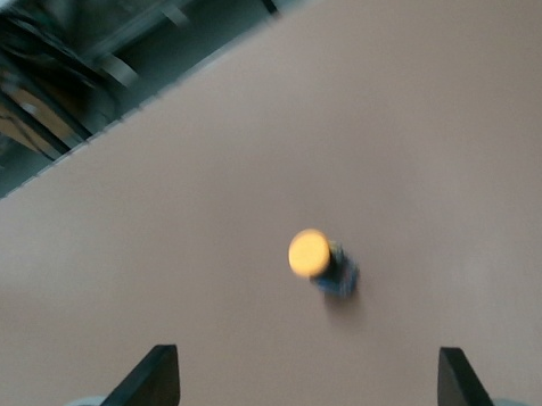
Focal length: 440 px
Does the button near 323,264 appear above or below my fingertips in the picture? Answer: above
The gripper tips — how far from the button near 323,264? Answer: 208 millimetres
